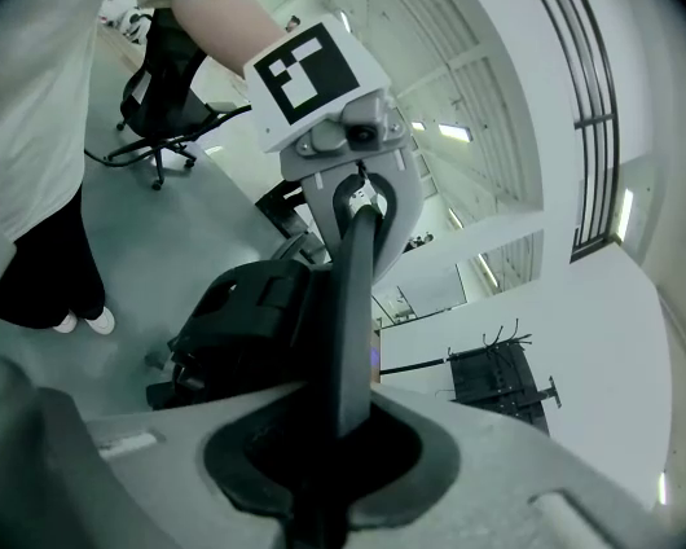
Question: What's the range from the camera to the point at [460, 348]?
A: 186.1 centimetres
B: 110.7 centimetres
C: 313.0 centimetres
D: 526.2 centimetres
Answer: A

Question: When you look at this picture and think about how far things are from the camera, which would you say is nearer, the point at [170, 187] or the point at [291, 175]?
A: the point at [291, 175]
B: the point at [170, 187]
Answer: A

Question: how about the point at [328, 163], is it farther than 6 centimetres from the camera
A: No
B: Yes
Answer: B

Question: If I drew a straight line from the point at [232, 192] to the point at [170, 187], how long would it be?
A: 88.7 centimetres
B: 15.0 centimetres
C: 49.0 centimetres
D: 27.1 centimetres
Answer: C

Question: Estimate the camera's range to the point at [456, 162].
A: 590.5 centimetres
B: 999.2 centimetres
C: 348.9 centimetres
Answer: C

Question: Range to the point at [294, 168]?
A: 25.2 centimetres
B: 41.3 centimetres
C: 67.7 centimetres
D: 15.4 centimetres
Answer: D

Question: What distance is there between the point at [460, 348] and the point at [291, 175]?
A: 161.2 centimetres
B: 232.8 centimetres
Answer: B

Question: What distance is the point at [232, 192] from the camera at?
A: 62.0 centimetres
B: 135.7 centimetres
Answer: B

